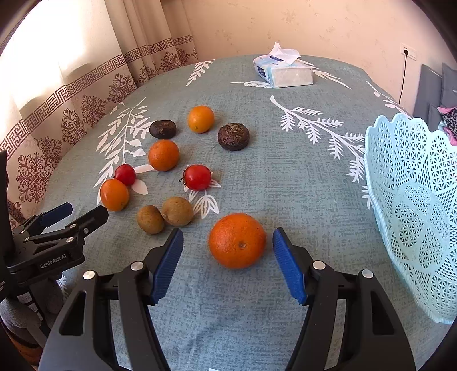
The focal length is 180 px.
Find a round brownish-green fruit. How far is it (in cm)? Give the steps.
Position in the image: (176, 210)
Edge pixels: (171, 224), (184, 198)
Size in the image = √((184 - 171)² + (224 - 198)²) = 29 px
Physical size ≈ 2.5 cm
Distance = focal length × physical size / size in the image = 180 × 2.5 / 29 = 15.5 cm
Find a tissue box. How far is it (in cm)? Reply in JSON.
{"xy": [281, 74], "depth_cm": 27.3}
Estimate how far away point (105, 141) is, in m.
0.31
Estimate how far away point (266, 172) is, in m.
0.17
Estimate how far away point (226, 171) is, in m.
0.19
